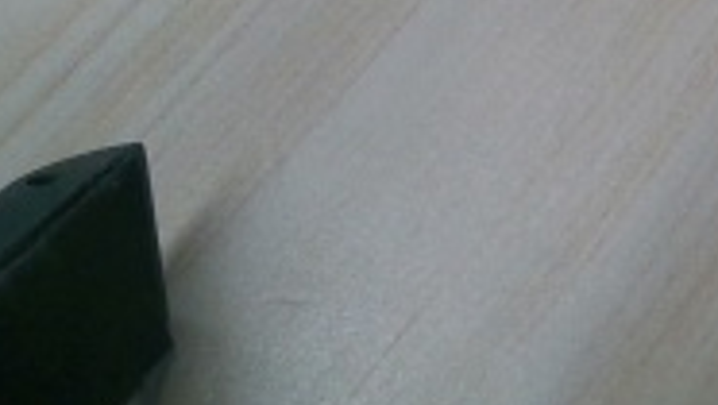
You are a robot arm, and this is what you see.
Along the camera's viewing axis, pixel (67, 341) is 75 mm out.
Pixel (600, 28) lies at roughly 109 mm from the camera.
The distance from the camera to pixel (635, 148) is 102 mm.
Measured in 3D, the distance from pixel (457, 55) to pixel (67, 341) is 59 mm.
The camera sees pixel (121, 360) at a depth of 83 mm.
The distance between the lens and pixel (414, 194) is 103 mm.
